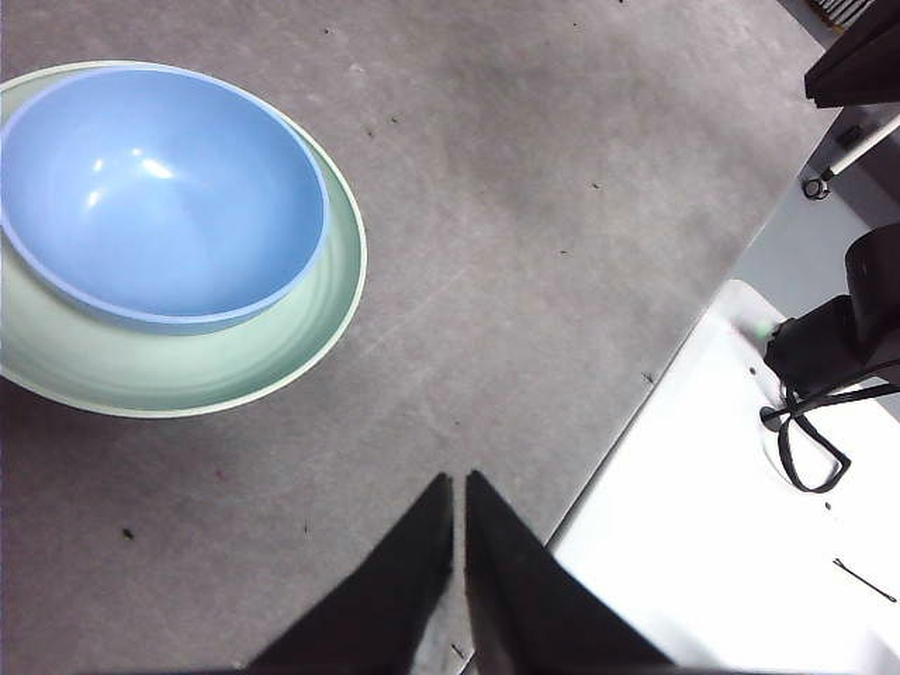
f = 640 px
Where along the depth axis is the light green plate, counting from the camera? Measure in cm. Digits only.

24.7

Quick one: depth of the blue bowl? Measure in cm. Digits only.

30.8

